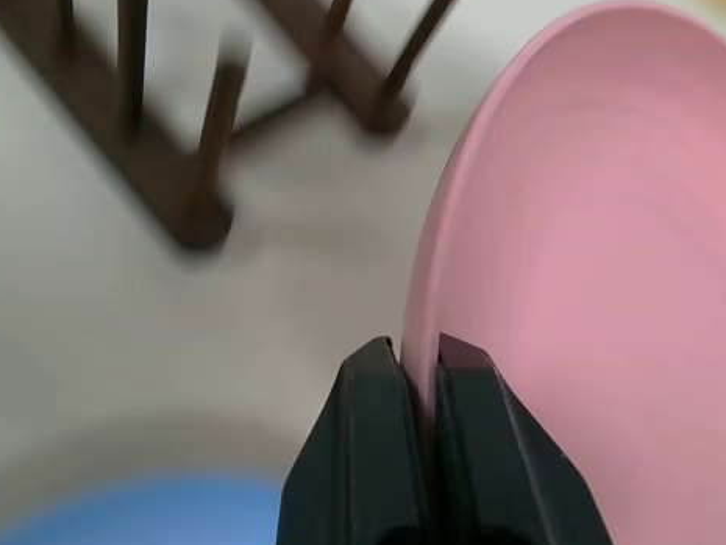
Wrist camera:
Query: Point x=156, y=305 is it farther from camera than point x=686, y=330? (Y/N)
Result: Y
Query: How much further from the camera does point x=636, y=423 appear to be than point x=419, y=423?
Result: Approximately 7.0 cm
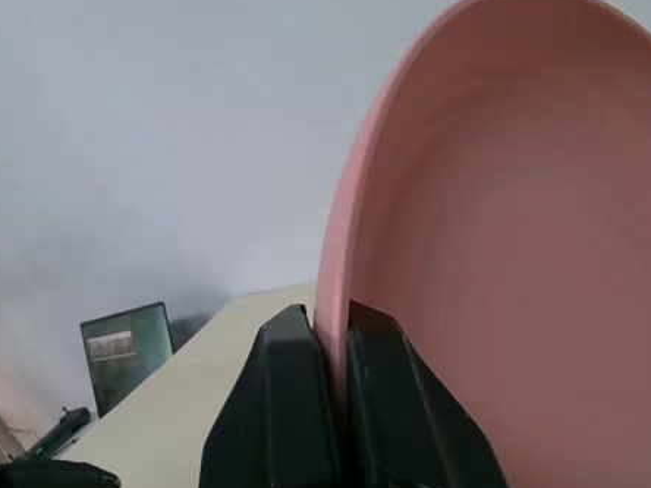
Query: Point x=484, y=330 is it farther from camera than point x=222, y=309? (Y/N)
Result: N
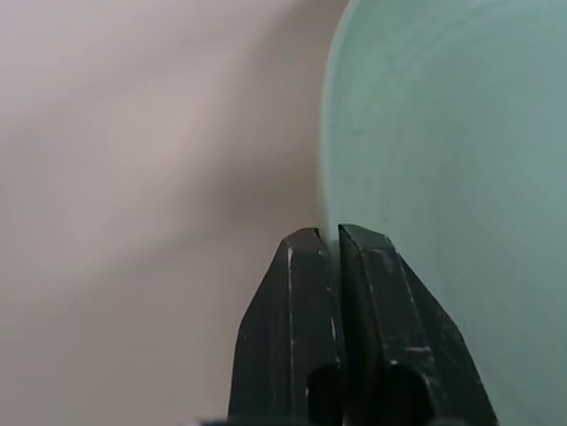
Query: Point x=240, y=23 is it farther from camera than point x=298, y=236? (Y/N)
Result: Y
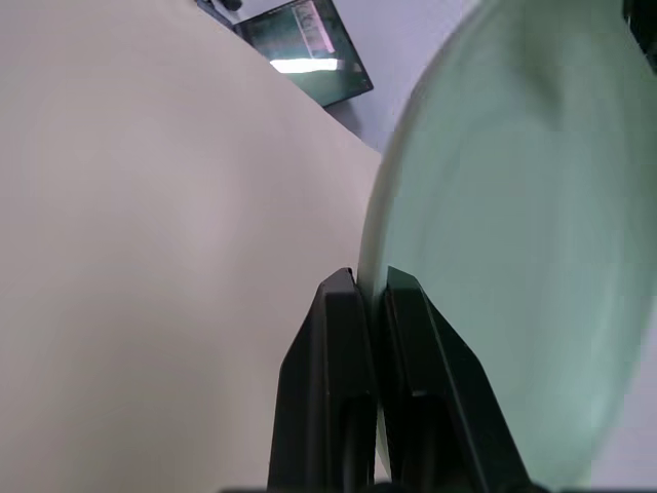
Query: Point x=440, y=243 is it farther from camera than point x=474, y=380? (Y/N)
Result: Y
